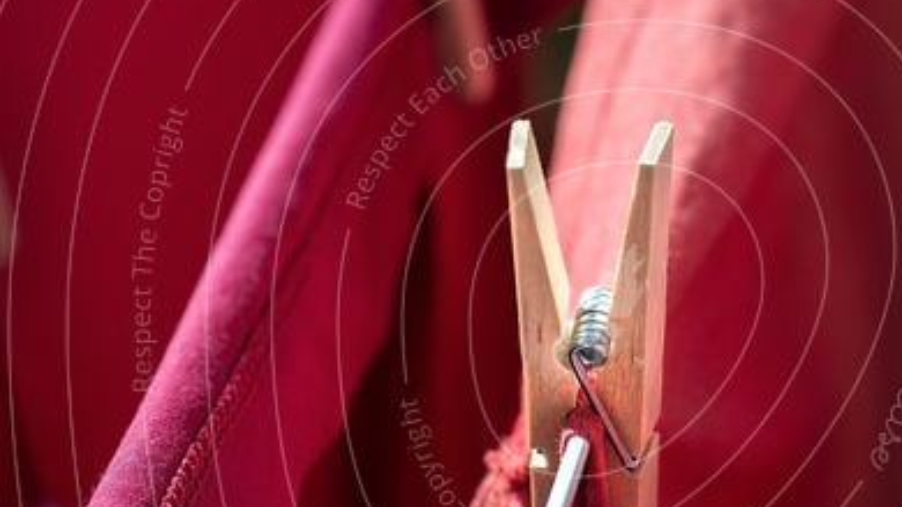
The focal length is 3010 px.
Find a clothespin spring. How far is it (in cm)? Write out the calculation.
Pixel: (595, 357)
Endpoints: (583, 292), (630, 473)
Size in pixels = √((630 − 583)² + (473 − 292)²) = 187 px
Real size ≈ 2.6 cm
Distance = focal length × real size / size in pixels = 3010 × 2.6 / 187 = 41.9 cm
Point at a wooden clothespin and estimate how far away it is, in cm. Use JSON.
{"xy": [595, 348], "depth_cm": 41.5}
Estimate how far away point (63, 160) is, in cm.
54.6
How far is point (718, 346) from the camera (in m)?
0.500
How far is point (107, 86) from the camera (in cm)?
55.5
